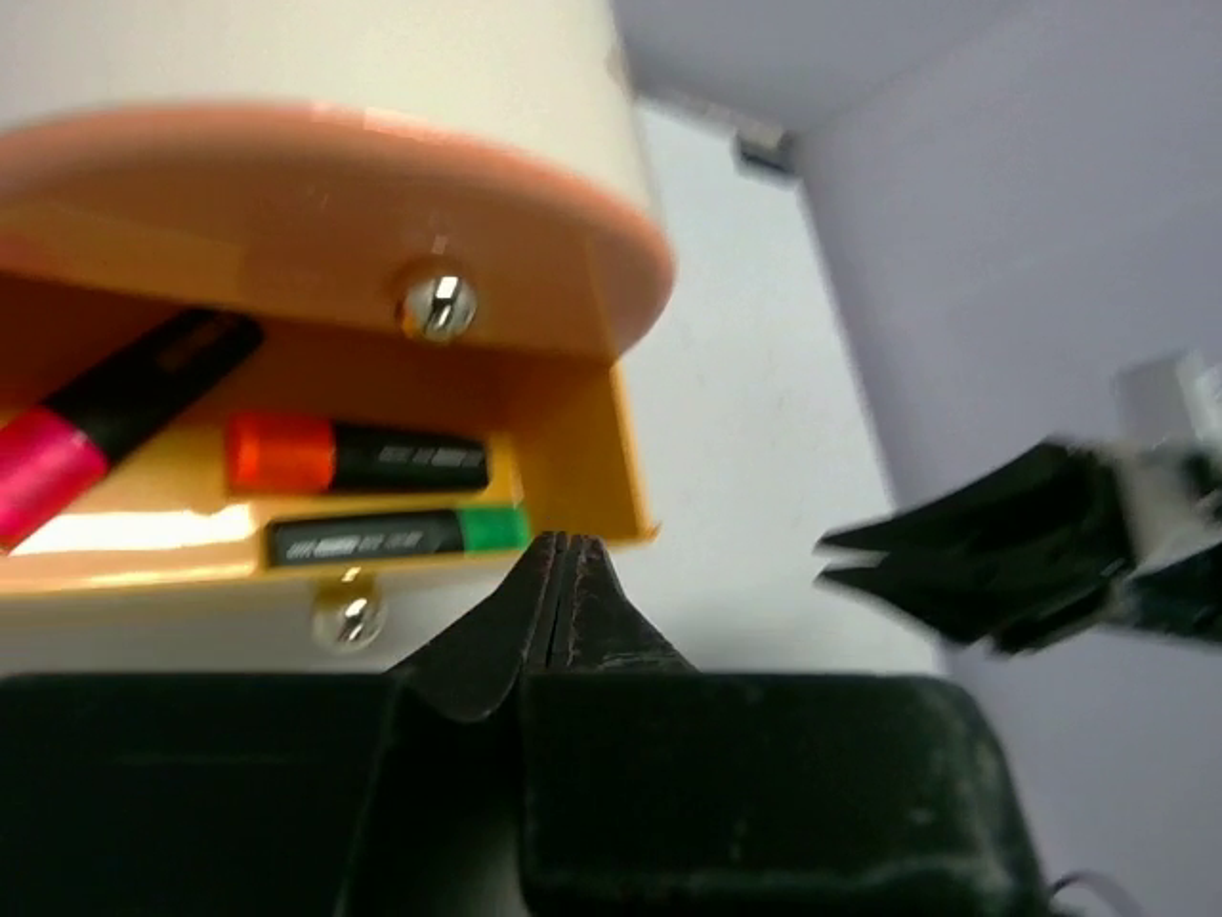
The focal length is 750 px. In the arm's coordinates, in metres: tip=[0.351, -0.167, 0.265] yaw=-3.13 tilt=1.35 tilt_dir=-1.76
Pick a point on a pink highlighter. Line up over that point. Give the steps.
Pink highlighter: pixel (65, 444)
Spot straight below the gripper: (325, 627)
Offset right in the picture ≈ -0.077 m
Offset up in the picture ≈ 0.048 m
Picture right, in the arm's axes = (cos(yaw), sin(yaw)) = (cos(-3.13), sin(-3.13)) = (-1.000, -0.012)
Picture up, in the arm's axes = (-sin(yaw), cos(yaw)) = (0.012, -1.000)
Move = offset right × picture right + offset up × picture up = -0.077 × (-1.000, -0.012) + 0.048 × (0.012, -1.000) = (0.078, -0.047) m
Target = tip + move = (0.351, -0.167) + (0.078, -0.047) = (0.429, -0.214) m
Distance to move = √(0.078² + (-0.047)²) = 0.091 m
Lined up before moving (within 0.02 m)? 0.091 ≥ 0.02, so no
